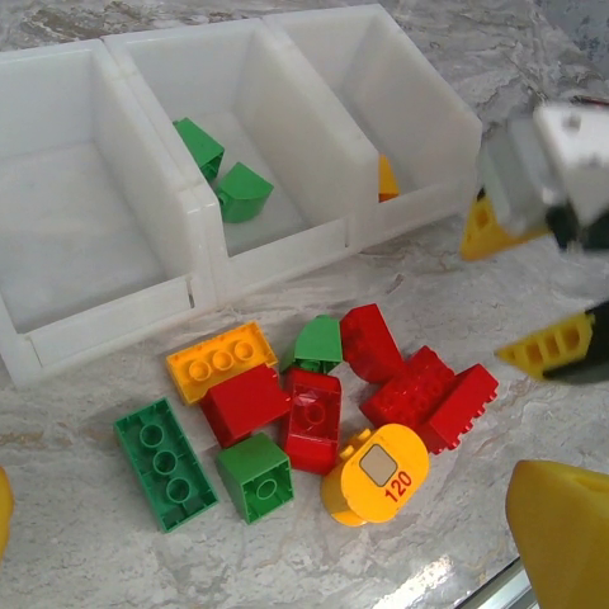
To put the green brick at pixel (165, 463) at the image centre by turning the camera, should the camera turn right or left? left
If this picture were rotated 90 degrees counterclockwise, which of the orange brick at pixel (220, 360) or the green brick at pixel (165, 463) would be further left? the orange brick
